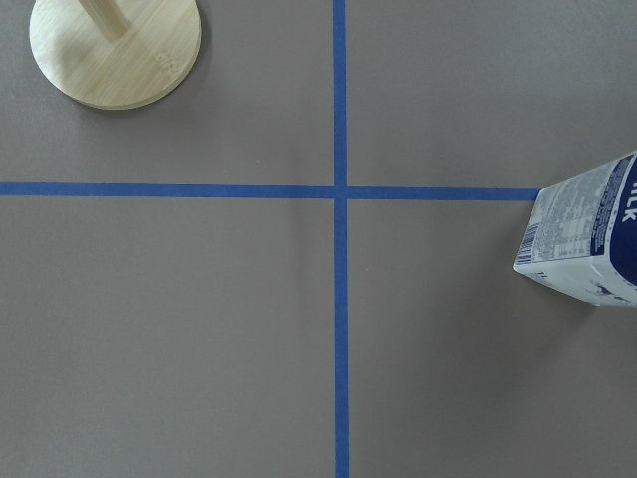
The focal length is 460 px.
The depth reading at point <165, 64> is 352 mm.
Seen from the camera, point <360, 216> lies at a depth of 360 mm.
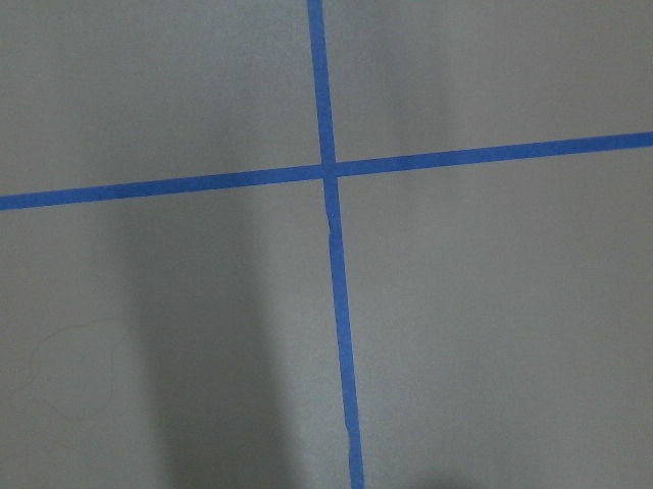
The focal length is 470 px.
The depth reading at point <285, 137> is 331 mm.
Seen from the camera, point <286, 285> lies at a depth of 340 mm.
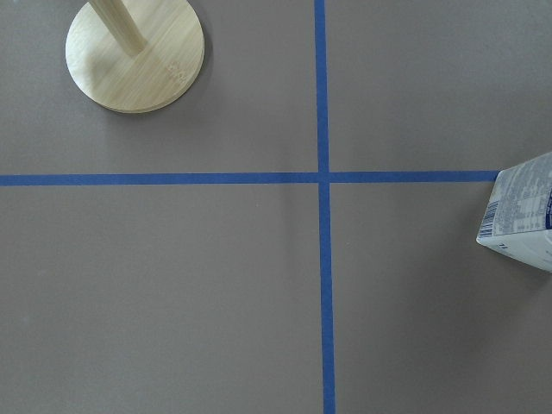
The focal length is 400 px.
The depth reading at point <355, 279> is 354 mm.
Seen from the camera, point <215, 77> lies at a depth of 379 mm.
